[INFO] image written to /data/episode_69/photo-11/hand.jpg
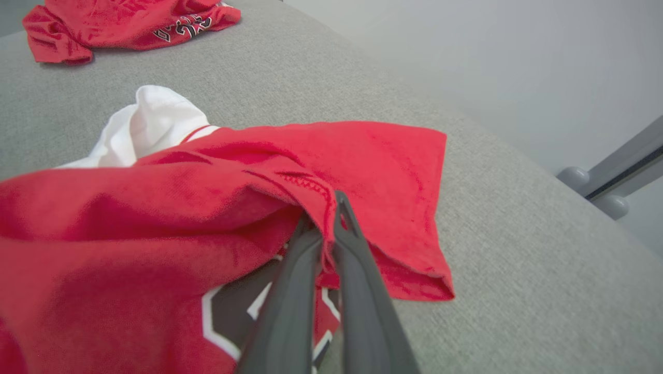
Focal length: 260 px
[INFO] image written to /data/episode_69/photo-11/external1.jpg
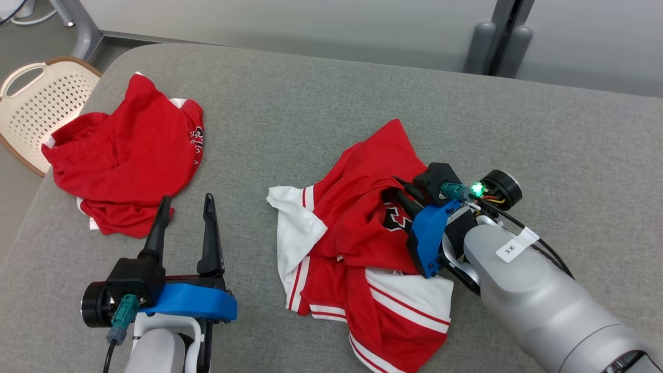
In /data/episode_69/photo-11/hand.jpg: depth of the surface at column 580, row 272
Approximately 157 mm
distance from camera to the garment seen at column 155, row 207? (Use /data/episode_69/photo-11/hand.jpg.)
Approximately 81 mm
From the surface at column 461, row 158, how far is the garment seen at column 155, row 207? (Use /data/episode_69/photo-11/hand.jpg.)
Approximately 214 mm
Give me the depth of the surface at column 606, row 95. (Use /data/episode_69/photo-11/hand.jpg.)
Approximately 346 mm
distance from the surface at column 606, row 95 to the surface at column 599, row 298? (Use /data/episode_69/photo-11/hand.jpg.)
Approximately 367 mm
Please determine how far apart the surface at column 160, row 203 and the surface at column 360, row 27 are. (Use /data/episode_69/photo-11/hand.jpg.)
Approximately 709 mm
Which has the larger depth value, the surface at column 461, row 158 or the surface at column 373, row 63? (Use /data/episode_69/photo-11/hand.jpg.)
The surface at column 373, row 63
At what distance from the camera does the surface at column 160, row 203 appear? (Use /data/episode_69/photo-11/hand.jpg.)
Approximately 82 mm
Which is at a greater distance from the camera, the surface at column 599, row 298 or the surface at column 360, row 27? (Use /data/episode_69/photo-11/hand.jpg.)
The surface at column 360, row 27
